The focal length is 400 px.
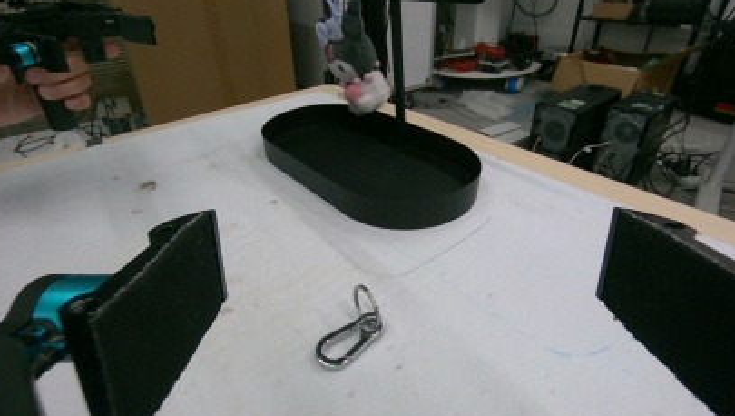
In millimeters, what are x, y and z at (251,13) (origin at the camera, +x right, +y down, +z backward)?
(-567, -949, -1918)

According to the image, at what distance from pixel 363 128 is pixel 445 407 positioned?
0.402 metres

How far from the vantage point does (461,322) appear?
0.261 meters

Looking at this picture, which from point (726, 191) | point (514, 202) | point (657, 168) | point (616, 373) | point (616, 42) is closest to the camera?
point (616, 373)

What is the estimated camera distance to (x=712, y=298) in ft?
0.200

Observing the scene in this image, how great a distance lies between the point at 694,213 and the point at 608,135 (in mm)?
1325

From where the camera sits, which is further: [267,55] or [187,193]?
[267,55]

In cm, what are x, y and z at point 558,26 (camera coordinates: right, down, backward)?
(143.0, -136.4, -293.8)

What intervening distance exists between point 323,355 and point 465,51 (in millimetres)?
2989

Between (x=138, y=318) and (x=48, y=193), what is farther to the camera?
(x=48, y=193)

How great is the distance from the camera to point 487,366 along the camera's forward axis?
0.764 ft

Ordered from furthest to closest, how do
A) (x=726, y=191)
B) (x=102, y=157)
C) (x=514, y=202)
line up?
(x=726, y=191), (x=102, y=157), (x=514, y=202)

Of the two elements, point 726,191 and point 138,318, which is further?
point 726,191

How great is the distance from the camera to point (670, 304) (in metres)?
0.068

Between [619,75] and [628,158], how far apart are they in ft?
2.865

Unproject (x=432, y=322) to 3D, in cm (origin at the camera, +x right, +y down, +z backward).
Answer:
(4.3, 7.6, -26.2)

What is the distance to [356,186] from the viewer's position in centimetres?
41.9

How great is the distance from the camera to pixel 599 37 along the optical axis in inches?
108.44

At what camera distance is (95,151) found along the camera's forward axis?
53.1 cm

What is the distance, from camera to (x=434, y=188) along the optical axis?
409 mm

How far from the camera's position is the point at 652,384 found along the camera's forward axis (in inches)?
8.61

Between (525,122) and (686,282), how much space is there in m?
2.438

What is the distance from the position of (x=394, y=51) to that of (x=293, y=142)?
181 millimetres
